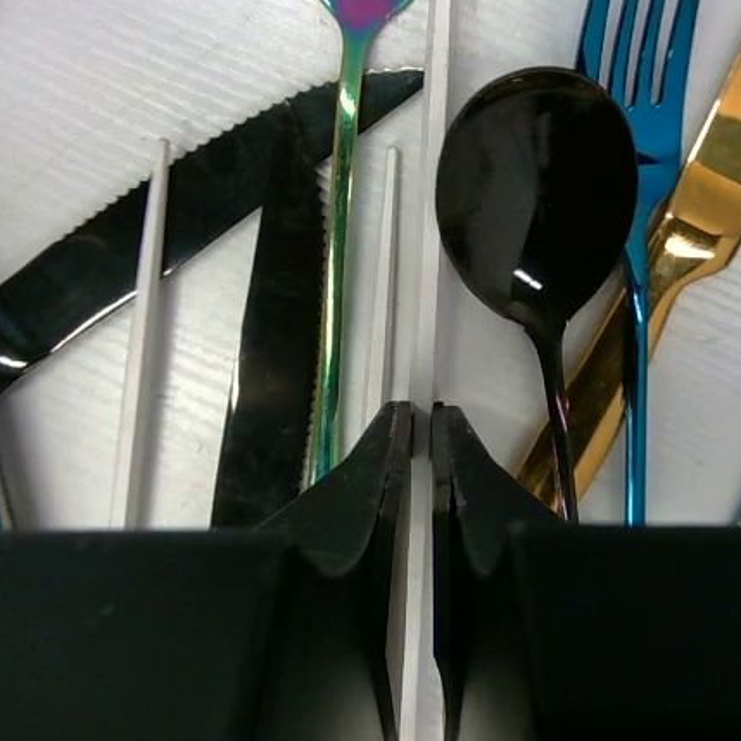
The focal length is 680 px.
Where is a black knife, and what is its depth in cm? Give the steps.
Position in the image: (266, 425)
Opposite edges: (245, 320), (318, 332)
Span in the image = sqrt((318 - 245)^2 + (332 - 320)^2) = 74 px
Actual span ≈ 1.7 cm
Depth = focal length * actual span / span in the image = 680 * 1.7 / 74 = 15.6 cm
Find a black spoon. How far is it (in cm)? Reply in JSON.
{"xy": [536, 197], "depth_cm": 12.4}
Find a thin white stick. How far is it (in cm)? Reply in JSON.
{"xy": [140, 351], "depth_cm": 15.4}
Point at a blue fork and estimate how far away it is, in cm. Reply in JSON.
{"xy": [652, 97], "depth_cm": 13.5}
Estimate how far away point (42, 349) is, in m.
0.153
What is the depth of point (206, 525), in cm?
16.8
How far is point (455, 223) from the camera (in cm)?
12.6
